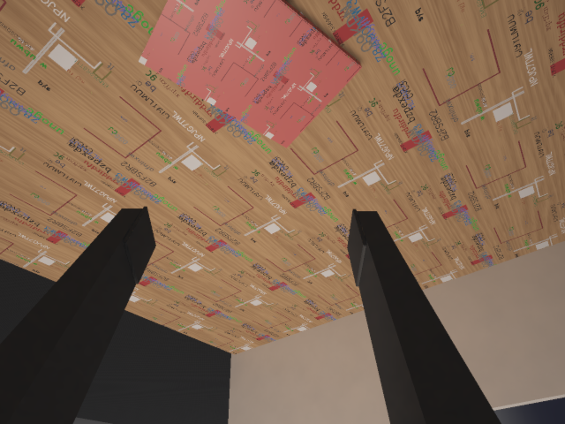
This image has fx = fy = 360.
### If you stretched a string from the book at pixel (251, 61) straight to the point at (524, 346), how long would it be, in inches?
around 24.3 in

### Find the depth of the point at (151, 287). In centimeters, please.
around 68.9 cm

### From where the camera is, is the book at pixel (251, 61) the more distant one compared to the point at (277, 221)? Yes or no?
no

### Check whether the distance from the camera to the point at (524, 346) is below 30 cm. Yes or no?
no

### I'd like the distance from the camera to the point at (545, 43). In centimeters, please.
around 37.4 cm

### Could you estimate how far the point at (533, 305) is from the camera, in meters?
around 0.620 m

